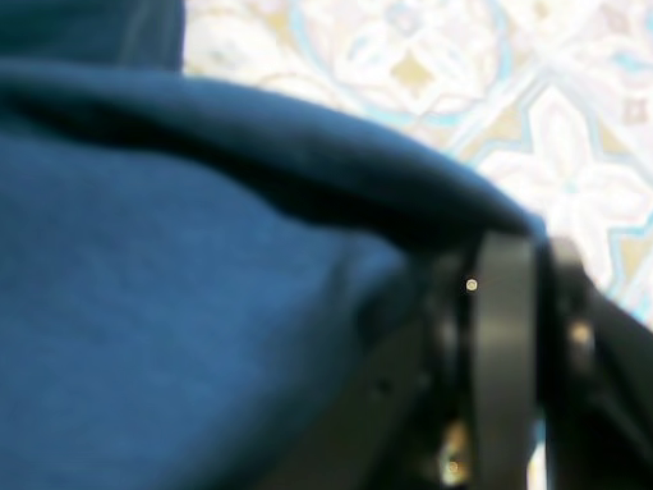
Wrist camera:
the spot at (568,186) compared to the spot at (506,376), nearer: the spot at (506,376)
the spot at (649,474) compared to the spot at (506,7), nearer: the spot at (649,474)
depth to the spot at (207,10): 10.2 inches
